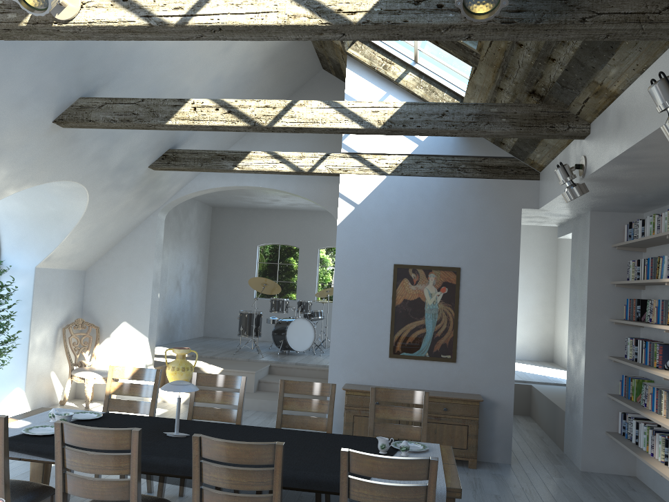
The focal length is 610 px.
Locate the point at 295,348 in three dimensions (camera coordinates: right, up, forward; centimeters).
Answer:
(-70, -176, 1108)

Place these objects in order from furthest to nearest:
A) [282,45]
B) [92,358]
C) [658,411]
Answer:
1. [92,358]
2. [282,45]
3. [658,411]

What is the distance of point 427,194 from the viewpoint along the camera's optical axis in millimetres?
6904

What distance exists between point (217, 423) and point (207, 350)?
268 inches

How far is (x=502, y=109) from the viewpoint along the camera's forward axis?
4914mm

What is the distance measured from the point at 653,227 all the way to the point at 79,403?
288 inches

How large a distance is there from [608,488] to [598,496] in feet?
1.13

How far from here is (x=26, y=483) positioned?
3.63m

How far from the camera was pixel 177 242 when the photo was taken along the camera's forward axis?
1200 cm

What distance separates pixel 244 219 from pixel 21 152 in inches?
330

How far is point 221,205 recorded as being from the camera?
1354 centimetres

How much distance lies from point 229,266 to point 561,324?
7138 mm

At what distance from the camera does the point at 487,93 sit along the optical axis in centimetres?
556

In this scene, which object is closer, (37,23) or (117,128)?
(37,23)

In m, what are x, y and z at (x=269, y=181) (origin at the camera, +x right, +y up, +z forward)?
(-0.90, 0.96, 8.47)

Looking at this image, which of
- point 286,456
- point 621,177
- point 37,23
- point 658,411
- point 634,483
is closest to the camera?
point 37,23

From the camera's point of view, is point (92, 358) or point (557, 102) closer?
point (557, 102)

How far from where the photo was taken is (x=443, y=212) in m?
6.87

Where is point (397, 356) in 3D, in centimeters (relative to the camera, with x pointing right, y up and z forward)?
(70, -118, 682)

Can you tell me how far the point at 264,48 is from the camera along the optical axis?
691 cm

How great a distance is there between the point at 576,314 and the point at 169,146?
514cm

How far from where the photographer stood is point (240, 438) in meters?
4.06

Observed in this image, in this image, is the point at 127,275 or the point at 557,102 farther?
the point at 127,275
